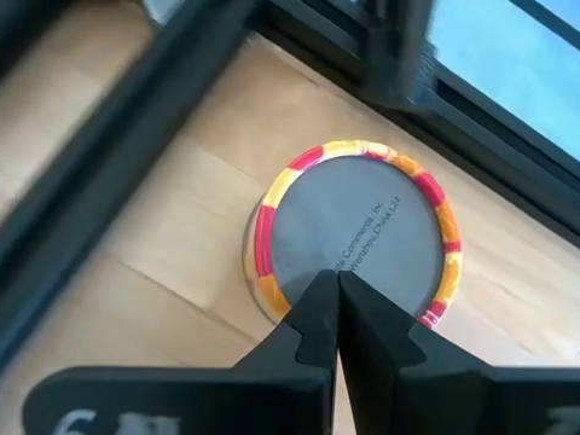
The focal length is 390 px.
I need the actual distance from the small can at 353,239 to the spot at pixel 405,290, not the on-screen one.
2.4 centimeters.
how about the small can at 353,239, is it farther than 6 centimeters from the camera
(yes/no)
Yes.
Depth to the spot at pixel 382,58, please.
13.3 centimeters.
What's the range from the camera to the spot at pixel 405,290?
12.7 centimeters.
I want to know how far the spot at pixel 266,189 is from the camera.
13.3 centimeters.
